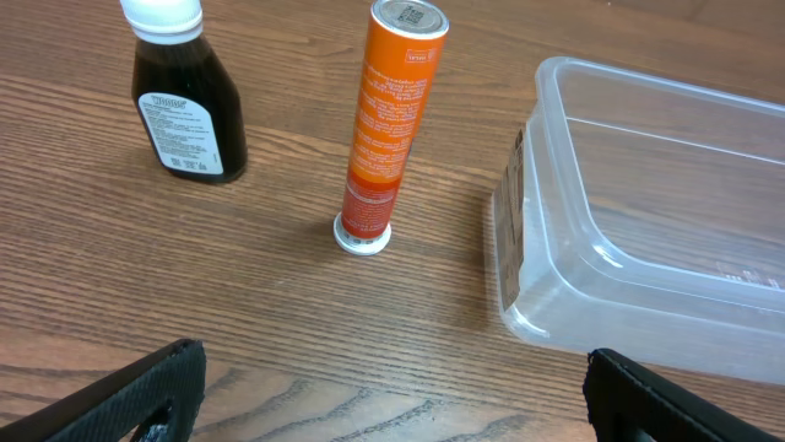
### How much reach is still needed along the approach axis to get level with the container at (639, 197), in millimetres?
218 mm

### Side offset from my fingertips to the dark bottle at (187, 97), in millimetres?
left by 99 mm

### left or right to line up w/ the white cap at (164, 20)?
left

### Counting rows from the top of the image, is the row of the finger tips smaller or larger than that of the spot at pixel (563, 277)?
larger

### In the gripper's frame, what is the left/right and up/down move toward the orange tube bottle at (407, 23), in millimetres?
right by 5 mm, up by 73 mm

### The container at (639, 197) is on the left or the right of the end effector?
right

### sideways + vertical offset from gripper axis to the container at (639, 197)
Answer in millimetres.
right by 193 mm, down by 47 mm

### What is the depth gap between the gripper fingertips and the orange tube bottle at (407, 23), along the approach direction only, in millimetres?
76 mm

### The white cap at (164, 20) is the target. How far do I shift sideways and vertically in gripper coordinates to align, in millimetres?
left by 95 mm, up by 75 mm

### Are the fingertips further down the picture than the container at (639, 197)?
yes

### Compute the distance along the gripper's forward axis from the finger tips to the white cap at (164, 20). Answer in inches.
4.4 in

